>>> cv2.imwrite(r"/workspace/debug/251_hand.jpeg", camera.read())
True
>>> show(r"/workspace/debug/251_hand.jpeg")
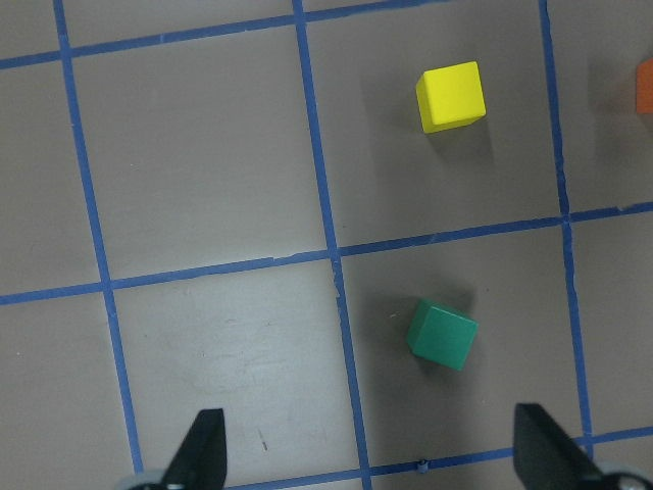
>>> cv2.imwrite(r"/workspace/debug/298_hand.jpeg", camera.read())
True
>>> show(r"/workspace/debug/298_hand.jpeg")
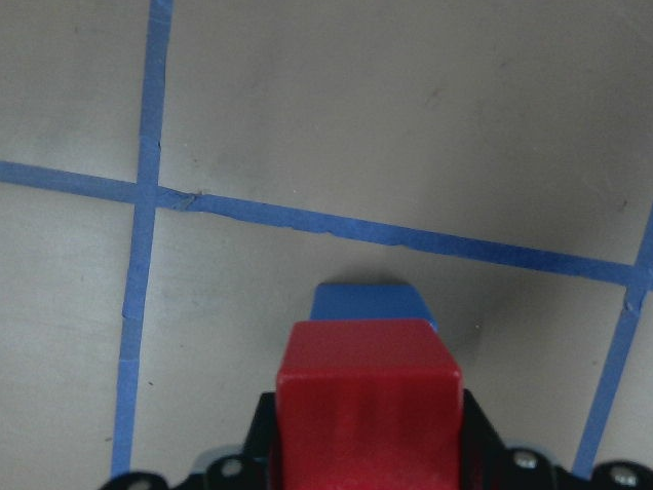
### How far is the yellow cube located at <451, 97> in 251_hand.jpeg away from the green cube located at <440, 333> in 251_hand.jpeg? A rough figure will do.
Estimated: 22 cm.

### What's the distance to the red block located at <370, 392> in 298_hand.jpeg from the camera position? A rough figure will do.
Maybe 13 cm.

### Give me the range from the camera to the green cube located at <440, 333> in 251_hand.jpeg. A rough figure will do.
45 cm or so.

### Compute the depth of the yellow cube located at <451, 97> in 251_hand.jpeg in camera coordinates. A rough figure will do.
43 cm, roughly.

